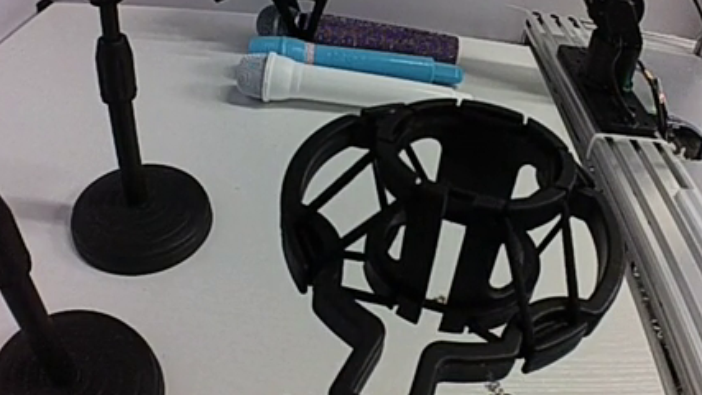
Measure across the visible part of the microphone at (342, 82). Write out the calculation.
True size ~ 21.8 cm
Opposite edges: (237, 75), (456, 90)
Size in pixels = sqrt((456 - 237)**2 + (90 - 75)**2) = 220 px
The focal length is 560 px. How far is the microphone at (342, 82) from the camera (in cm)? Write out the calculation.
Distance from the camera = focal length * true size / size in pixels = 560 * 21.8 / 220 = 55.5 cm
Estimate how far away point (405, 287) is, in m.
0.130
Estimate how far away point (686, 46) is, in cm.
81.3
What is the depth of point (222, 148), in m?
0.481
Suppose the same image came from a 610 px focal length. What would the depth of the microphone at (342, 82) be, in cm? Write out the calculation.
Distance from the camera = focal length * true size / size in pixels = 610 * 21.8 / 220 = 60.4 cm
